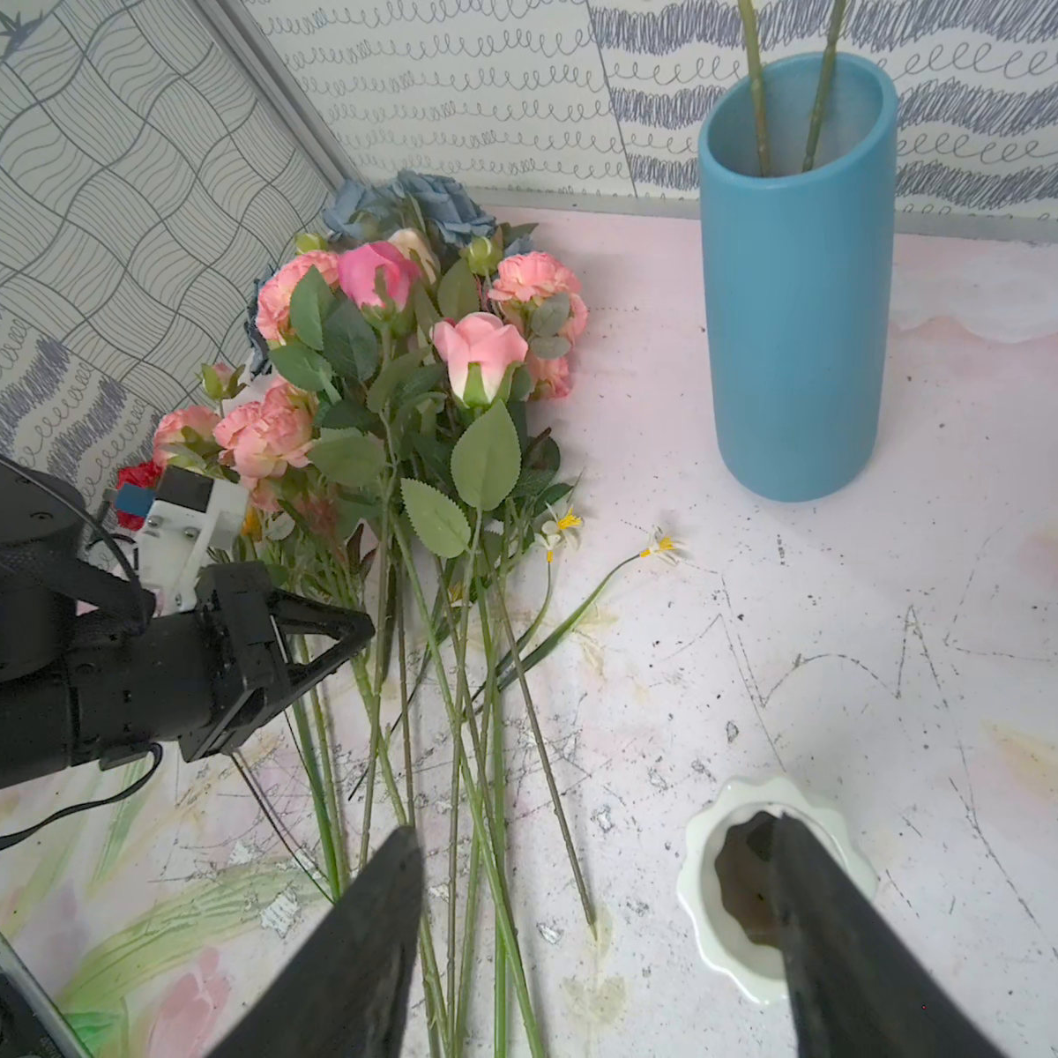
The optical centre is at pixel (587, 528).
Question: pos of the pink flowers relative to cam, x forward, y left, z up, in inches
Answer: [15.1, 2.8, 3.9]

